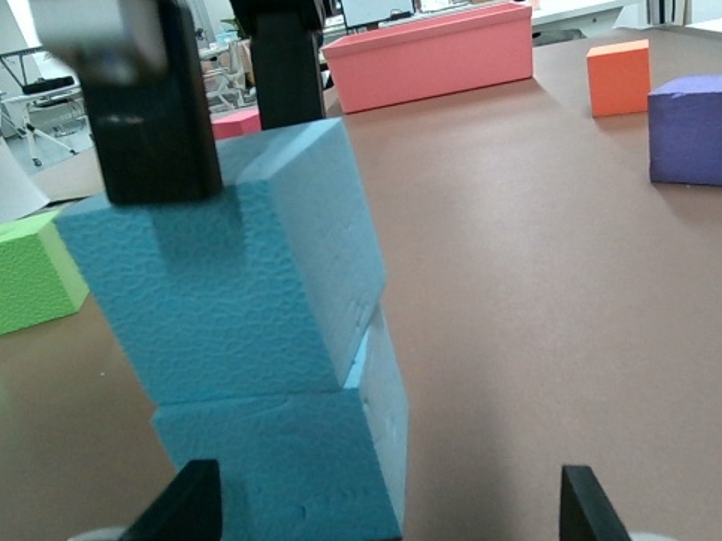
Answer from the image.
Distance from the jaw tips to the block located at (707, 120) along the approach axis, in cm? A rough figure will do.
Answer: 21 cm more.
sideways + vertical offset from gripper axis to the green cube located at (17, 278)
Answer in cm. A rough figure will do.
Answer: You'd move 26 cm left and 3 cm up.
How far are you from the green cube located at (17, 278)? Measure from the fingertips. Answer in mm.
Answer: 339 mm away.
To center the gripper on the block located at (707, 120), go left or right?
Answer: The answer is right.
